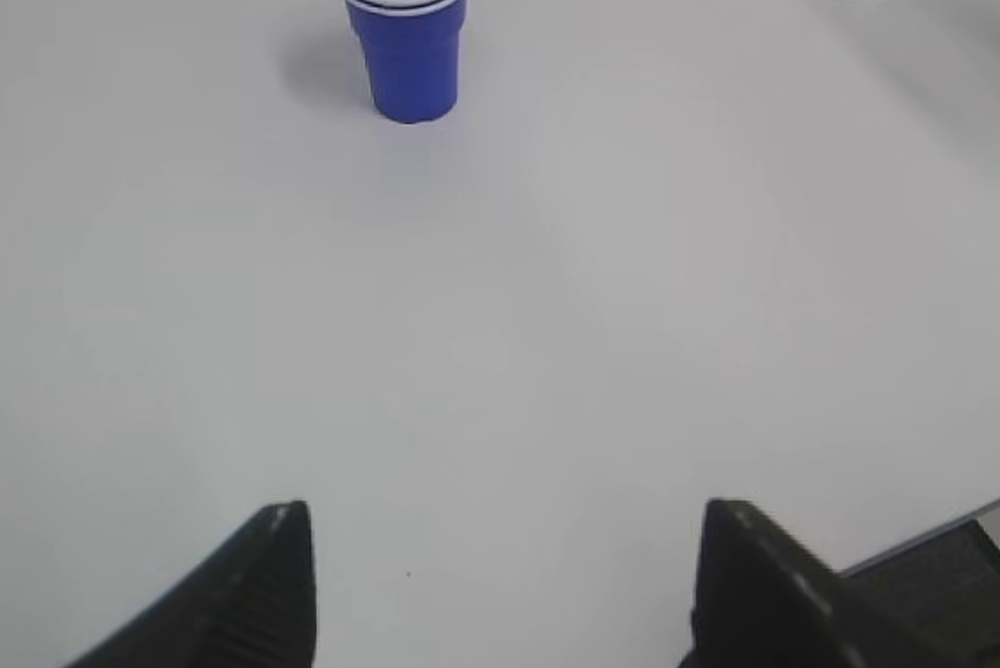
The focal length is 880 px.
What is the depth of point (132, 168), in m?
0.489
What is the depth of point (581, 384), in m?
0.410
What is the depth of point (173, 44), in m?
0.550
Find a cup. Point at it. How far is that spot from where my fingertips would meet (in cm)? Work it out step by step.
Where the fingertips would meet: at (504, 565), depth ≈ 12.0 cm
Cup: at (403, 24), depth ≈ 44.3 cm
Ahead = object depth - fingertip depth = 44.3 - 12.0 = 32.3 cm
Right of the fingertips ≈ -4.4 cm
Down from the fingertips ≈ -18.5 cm
Straight-line distance = √(ahead² + right² + down²) = √(32.3² + (-4.4)² + (-18.5)²) = 37.5 cm
